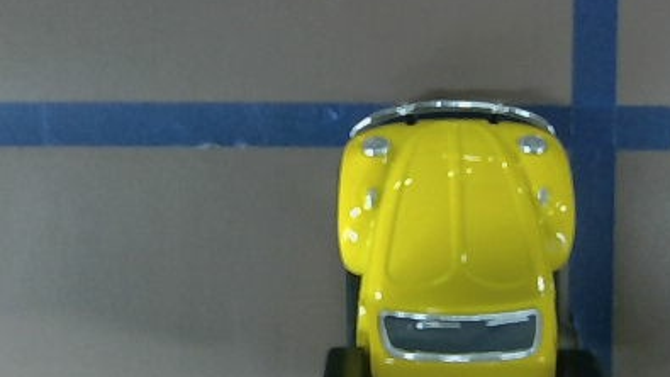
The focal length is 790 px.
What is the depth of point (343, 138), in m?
0.177
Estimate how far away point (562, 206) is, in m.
0.151
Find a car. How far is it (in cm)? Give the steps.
Pixel: (455, 197)
Edge pixels: (358, 309), (557, 309)
Size in pixels = 557 − 358 = 199 px
True size ≈ 3.6 cm
Distance from the camera = focal length × true size / size in pixels = 790 × 3.6 / 199 = 14.3 cm
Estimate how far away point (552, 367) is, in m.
0.140
